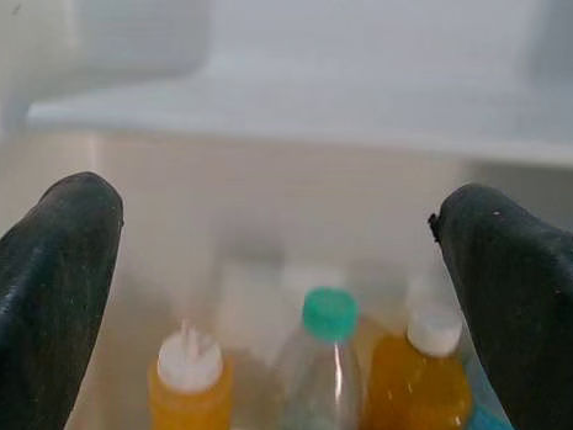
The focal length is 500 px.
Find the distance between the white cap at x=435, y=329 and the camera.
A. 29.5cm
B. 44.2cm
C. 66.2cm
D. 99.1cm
A
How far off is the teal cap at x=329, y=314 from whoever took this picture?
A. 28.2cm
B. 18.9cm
A
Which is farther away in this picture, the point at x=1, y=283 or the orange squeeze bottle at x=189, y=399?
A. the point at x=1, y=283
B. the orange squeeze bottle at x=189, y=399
B
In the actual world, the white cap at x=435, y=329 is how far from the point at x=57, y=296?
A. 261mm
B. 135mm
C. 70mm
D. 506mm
A
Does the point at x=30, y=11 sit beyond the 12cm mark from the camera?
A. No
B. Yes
B
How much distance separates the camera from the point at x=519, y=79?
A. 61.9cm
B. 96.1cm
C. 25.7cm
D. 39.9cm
C
